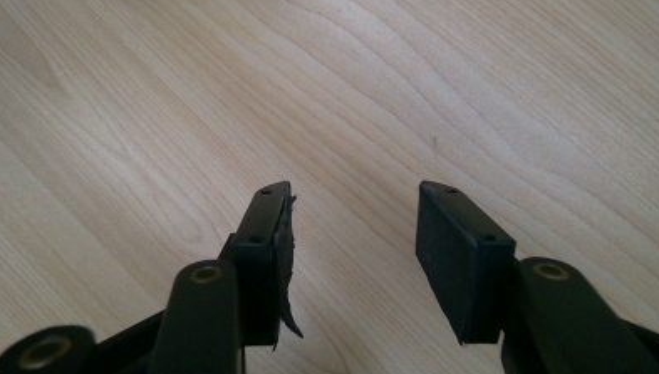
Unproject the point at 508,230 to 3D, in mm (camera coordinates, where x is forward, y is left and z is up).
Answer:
(159, -78, -19)

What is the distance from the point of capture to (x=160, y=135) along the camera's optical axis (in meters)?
0.173

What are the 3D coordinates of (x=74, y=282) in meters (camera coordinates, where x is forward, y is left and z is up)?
(0.172, 0.122, -0.046)

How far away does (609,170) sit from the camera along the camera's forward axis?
0.519 ft

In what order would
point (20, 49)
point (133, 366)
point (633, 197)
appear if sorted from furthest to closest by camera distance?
point (20, 49) > point (633, 197) > point (133, 366)

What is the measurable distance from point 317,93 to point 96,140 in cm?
11.1

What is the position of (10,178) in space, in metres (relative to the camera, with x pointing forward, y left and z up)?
(0.177, 0.158, 0.004)

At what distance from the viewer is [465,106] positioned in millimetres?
164

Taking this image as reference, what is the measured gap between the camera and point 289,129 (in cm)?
16.9

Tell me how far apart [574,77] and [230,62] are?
15.6cm

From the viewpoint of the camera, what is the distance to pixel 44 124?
17.7cm

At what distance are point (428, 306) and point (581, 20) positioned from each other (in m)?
0.144

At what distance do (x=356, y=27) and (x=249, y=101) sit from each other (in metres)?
0.061

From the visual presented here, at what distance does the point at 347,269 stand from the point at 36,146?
165 mm

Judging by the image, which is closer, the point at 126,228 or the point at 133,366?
the point at 133,366

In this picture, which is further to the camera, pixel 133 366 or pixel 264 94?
pixel 264 94

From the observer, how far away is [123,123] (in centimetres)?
17.4

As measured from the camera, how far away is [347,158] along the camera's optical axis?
166mm

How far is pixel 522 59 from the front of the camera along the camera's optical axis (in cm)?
16.3

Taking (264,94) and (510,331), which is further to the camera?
(264,94)

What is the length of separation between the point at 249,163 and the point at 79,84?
0.096 meters

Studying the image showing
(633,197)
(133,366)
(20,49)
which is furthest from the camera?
(20,49)

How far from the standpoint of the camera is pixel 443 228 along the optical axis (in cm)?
8.6
